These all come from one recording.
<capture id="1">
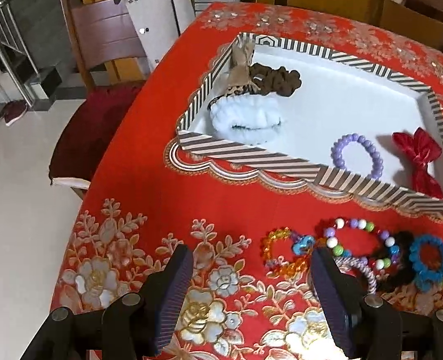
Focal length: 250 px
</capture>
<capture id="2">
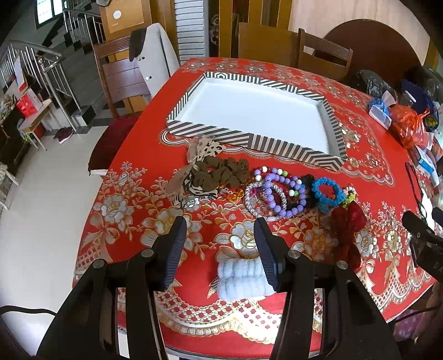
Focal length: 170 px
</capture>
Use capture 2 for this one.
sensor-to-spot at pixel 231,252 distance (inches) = 7.8
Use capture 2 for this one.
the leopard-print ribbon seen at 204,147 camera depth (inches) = 10.0
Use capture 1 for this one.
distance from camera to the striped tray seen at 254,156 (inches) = 9.5
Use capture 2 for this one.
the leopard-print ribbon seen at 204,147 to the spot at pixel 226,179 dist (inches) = 2.5
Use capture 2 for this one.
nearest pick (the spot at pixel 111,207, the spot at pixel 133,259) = spot at pixel 133,259
